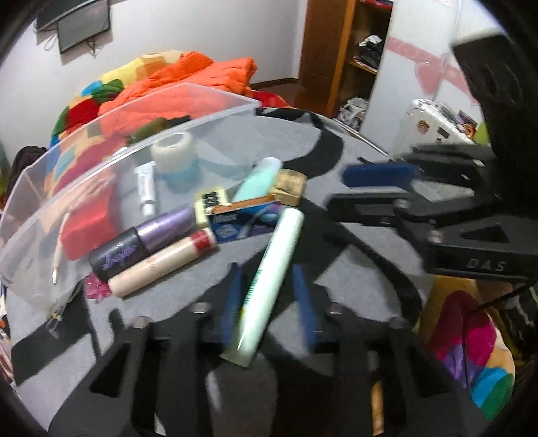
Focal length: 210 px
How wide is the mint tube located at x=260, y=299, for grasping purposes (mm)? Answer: Probably around 16 mm.
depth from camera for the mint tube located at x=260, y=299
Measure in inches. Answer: Approximately 4.1 in.
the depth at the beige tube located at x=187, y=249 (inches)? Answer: About 4.9 in from the camera.
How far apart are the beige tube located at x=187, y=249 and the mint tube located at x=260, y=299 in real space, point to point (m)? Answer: Approximately 0.057 m.
